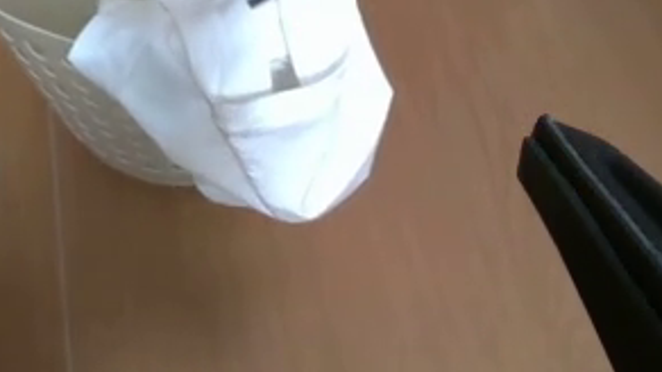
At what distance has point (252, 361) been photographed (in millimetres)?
766

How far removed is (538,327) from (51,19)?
0.633 m

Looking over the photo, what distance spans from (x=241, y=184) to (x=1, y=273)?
362 millimetres

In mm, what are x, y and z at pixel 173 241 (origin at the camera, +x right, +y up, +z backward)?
(-180, -64, -824)

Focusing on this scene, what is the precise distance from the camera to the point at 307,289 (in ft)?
2.646

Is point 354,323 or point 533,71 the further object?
point 533,71

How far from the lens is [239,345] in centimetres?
77.3

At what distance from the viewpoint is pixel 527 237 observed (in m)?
0.846

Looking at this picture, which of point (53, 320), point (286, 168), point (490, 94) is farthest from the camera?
point (490, 94)

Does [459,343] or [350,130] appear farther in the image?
[459,343]

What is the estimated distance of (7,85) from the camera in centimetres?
91.0

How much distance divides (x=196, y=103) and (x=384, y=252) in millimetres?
346

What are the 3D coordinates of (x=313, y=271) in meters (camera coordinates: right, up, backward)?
(-0.022, -0.094, -0.817)

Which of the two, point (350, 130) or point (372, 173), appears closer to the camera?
point (350, 130)

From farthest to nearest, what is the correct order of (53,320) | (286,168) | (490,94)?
(490,94) → (53,320) → (286,168)

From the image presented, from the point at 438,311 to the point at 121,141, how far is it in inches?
14.72

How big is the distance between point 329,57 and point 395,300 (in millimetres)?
341

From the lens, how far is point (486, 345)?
78.9 centimetres

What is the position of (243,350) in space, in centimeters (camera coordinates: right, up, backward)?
(-9.3, -17.3, -77.1)

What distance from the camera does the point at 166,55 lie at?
21.60 inches

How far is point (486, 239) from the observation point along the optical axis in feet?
2.775

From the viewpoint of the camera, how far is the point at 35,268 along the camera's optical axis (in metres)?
0.798

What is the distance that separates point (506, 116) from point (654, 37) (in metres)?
0.215
